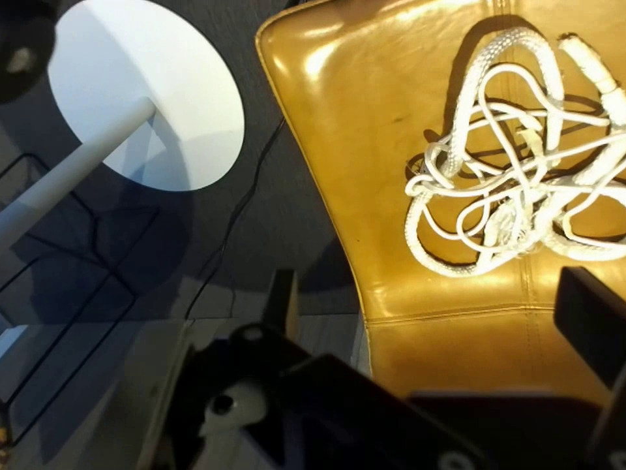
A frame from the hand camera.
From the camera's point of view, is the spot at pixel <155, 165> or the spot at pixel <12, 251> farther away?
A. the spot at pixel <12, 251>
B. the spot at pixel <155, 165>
A.
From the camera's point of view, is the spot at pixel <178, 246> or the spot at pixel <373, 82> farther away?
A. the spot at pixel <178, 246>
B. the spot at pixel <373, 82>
A.
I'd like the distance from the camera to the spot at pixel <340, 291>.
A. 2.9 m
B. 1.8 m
B.
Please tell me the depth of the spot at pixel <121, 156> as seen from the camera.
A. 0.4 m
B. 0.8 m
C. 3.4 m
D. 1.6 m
D.
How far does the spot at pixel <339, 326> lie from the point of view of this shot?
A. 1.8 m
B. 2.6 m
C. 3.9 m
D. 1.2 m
A.
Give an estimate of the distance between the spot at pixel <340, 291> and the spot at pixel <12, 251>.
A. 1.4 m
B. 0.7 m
A.
